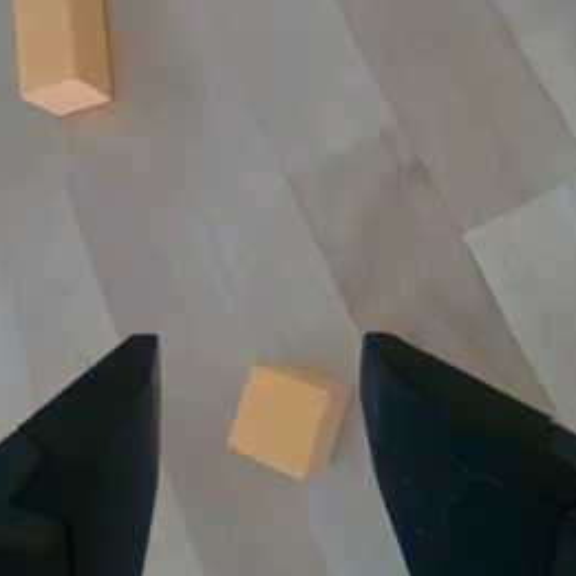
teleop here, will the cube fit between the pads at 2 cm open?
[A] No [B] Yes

A

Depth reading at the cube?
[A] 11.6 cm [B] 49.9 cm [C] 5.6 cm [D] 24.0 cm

D

